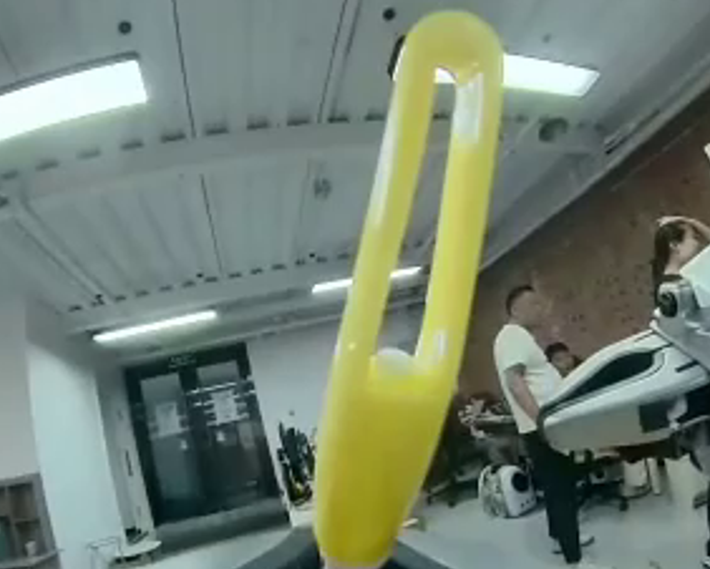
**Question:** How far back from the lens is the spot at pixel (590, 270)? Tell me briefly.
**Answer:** The spot at pixel (590, 270) has a depth from the camera of 130.7 in.

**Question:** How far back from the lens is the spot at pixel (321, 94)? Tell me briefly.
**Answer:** The spot at pixel (321, 94) has a depth from the camera of 80.0 in.

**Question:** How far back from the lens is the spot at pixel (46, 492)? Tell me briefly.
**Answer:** The spot at pixel (46, 492) has a depth from the camera of 80.5 in.

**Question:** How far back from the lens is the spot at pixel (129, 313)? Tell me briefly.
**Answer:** The spot at pixel (129, 313) has a depth from the camera of 132.8 in.

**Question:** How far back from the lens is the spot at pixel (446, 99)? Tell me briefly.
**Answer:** The spot at pixel (446, 99) has a depth from the camera of 93.2 in.

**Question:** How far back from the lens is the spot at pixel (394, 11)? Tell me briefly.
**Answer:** The spot at pixel (394, 11) has a depth from the camera of 64.9 in.

